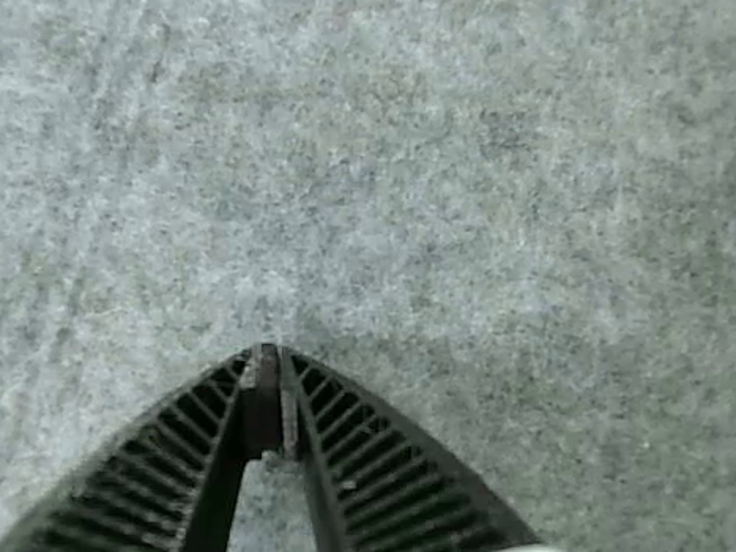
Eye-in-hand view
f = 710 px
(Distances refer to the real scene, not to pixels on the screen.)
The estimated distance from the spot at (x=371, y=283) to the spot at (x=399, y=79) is 0.03m.
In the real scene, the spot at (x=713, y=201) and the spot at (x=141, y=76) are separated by 0.09m, point to point.
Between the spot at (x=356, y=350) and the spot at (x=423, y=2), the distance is 0.06m.
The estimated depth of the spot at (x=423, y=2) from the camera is 0.11m.
